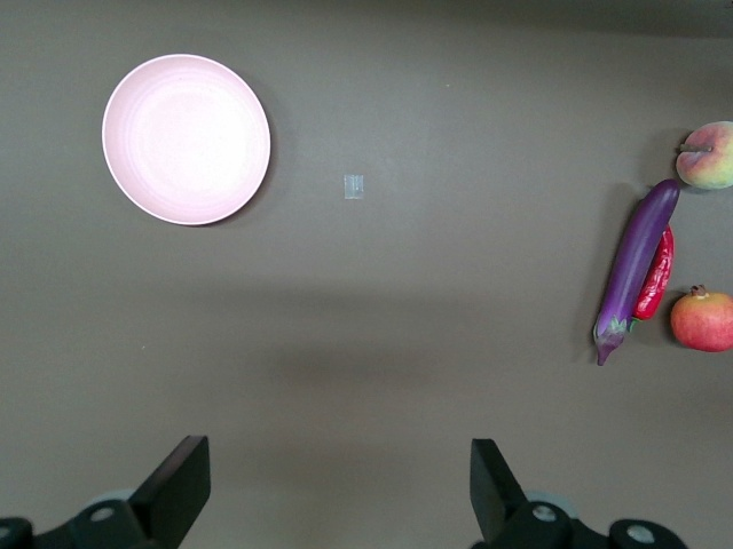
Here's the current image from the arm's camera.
[request] How far does the eggplant extend at its longest?
[a] 13.2 cm
[b] 84.1 cm
[c] 45.4 cm
[d] 24.5 cm
[reply] d
[request] What does the pink plate measure across?
[a] 19.8 cm
[b] 34.4 cm
[reply] a
